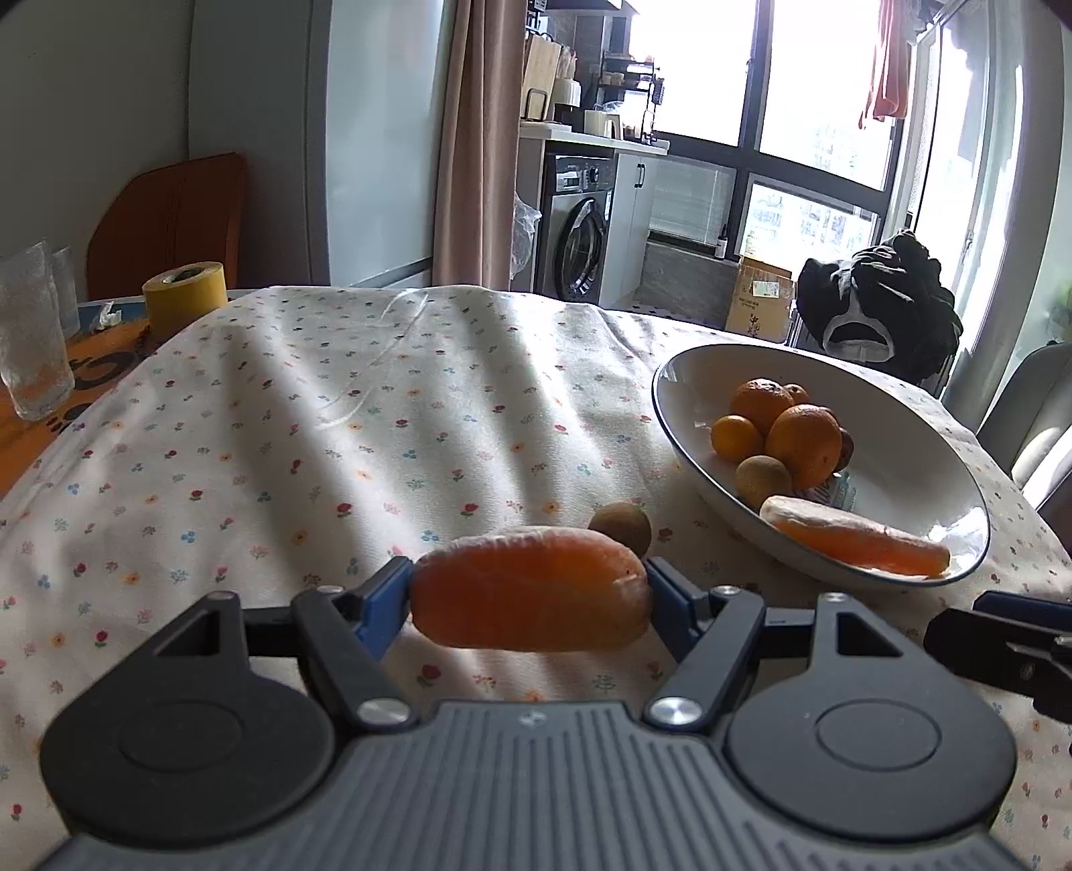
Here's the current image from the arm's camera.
- Whats the length of the orange pomelo-like fruit segment at [530, 590]
- 0.065 metres
- Given the black garment at [885, 302] and the orange pomelo-like fruit segment at [530, 590], return the one farther from the camera.
- The black garment
- What's the camera depth reading for the yellow tape roll at [185, 295]?
- 0.329 metres
- How far into the scene is the white bowl at [925, 436], counting from the camera?
- 0.240 metres
